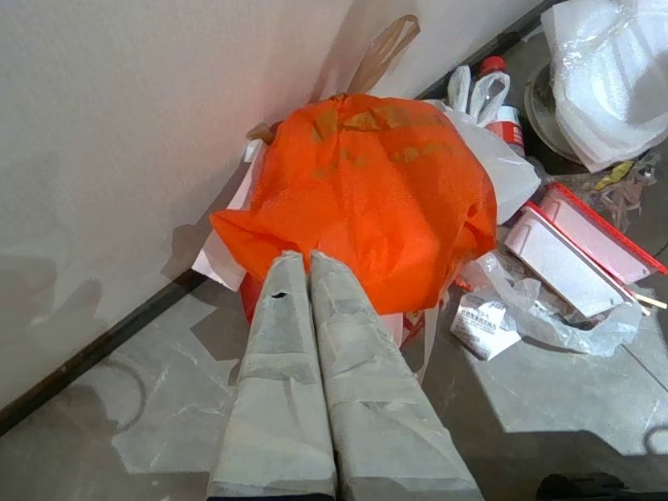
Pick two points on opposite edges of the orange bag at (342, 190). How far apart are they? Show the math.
True size ~ 19.5 cm
Edge pixels: (279, 127), (442, 290)
Size in the image = sqrt((442 - 279)**2 + (290 - 127)**2) = 231 px
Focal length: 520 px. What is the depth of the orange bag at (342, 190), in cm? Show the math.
Depth = focal length * true size / size in the image = 520 * 19.5 / 231 = 43.9 cm
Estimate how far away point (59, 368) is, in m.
0.648
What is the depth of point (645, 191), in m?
0.742
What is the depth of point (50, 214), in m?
0.385
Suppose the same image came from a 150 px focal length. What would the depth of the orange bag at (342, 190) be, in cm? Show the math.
Depth = focal length * true size / size in the image = 150 * 19.5 / 231 = 12.7 cm
